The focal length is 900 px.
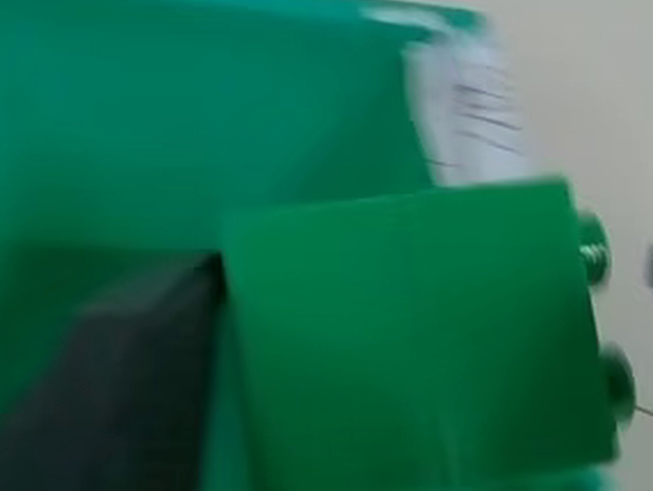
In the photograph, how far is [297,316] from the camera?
0.094m

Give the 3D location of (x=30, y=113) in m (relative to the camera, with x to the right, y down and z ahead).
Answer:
(-0.066, -0.030, 0.208)

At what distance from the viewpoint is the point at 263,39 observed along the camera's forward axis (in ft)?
0.658

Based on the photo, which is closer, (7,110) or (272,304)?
(272,304)

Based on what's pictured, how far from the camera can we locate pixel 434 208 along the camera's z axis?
95 millimetres

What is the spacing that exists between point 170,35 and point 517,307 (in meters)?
0.131

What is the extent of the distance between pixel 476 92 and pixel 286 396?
4.38 inches

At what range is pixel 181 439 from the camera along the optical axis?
8.5cm

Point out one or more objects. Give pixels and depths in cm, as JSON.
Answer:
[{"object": "green block", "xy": [416, 341], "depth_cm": 9.3}]

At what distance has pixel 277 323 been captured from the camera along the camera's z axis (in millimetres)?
94

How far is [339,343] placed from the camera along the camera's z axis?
0.093 meters

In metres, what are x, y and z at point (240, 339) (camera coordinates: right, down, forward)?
(-0.009, 0.010, 0.094)

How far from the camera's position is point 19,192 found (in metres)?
0.219

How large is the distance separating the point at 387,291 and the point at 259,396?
0.056 feet

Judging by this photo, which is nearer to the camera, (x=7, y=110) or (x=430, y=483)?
(x=430, y=483)

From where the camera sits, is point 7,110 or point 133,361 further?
point 7,110

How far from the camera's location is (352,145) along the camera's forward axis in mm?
215

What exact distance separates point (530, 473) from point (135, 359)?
0.140 ft
